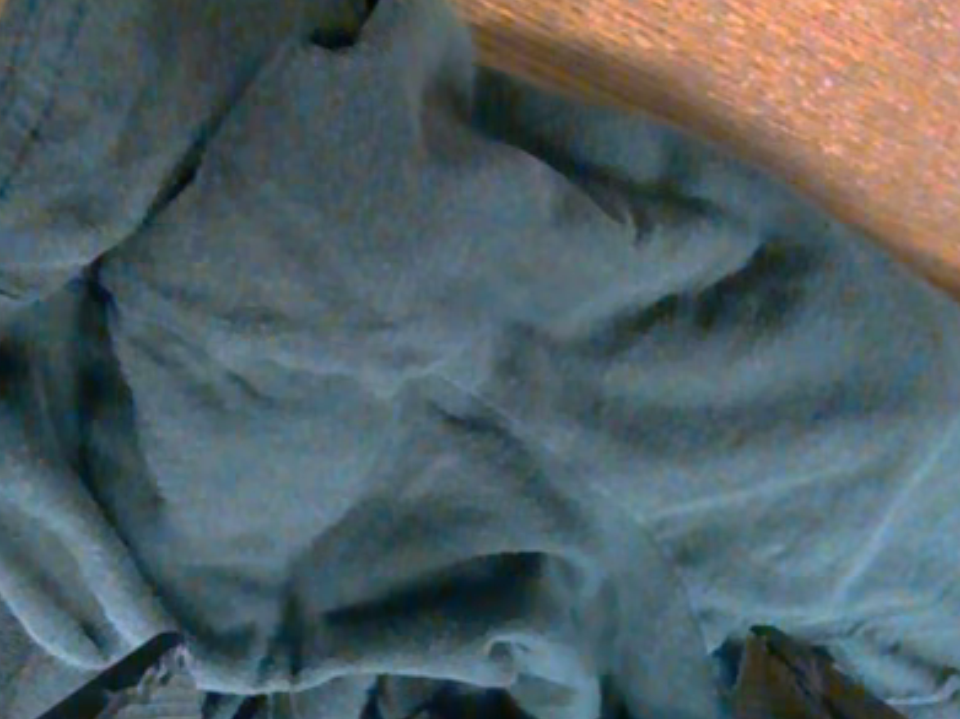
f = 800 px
> Determine the axial distance between the fingertips and the cloth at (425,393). Answer in inches. Answer in a sentence.
Projected onto the approach axis, the distance from the fingertips to the cloth comes to 3.5 inches.
> What's the lateral misalignment of the cloth relative to the jaws? Answer in inches. Answer in a sentence.
Compared with the fingertips, the cloth sits off to the side by 0.4 inches left.
